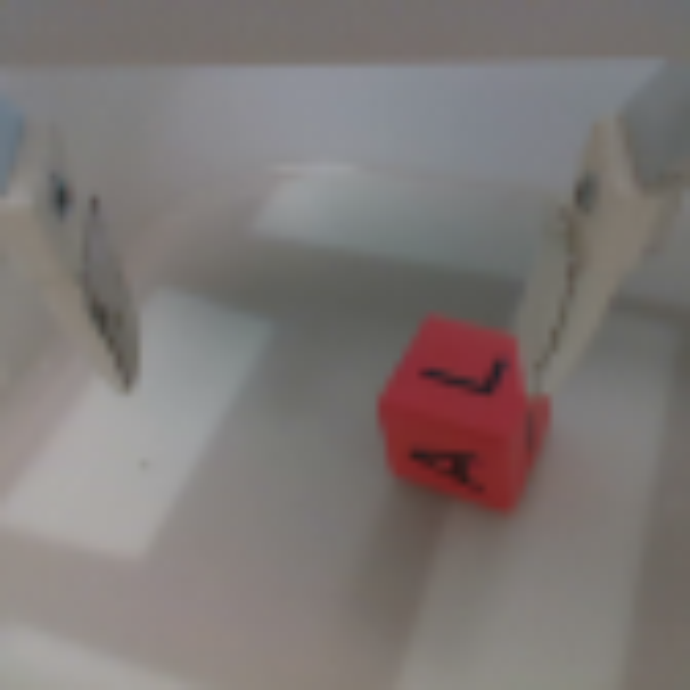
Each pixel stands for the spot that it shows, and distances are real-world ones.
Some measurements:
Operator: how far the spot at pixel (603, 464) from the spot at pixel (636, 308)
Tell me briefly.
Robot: About 6 centimeters apart.
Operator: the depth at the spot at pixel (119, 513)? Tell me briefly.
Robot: 25 centimeters, roughly.
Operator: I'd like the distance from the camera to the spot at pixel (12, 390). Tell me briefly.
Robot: Close to 28 centimeters.
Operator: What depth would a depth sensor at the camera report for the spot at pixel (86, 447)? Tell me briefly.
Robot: I'd estimate 26 centimeters.
